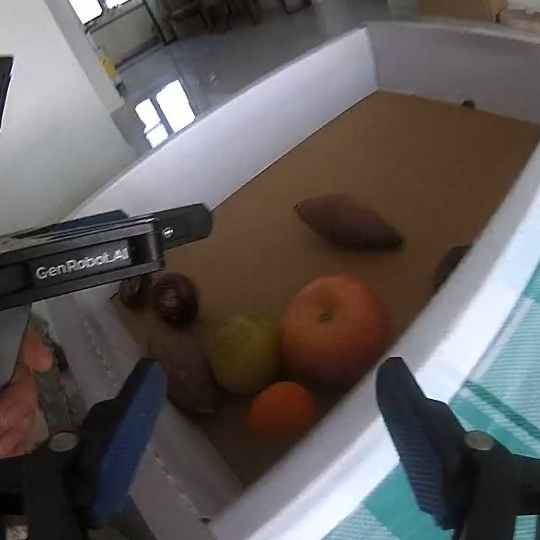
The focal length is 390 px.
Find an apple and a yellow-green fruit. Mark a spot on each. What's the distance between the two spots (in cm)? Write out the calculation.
Apple: at (337, 326), depth: about 19.8 cm
Yellow-green fruit: at (247, 343), depth: about 22.1 cm
Difference across the image: about 5.0 cm
Depth difference = 22.1 - 19.8 = 2.3 cm
Straight-line distance = sqrt(difference across the image^2 + depth difference^2) = sqrt(5.0^2 + 2.3^2) = 5.5 cm
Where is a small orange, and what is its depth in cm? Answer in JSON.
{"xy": [281, 411], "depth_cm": 19.9}
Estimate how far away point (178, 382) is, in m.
0.225
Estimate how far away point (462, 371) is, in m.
0.199
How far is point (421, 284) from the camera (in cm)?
24.9
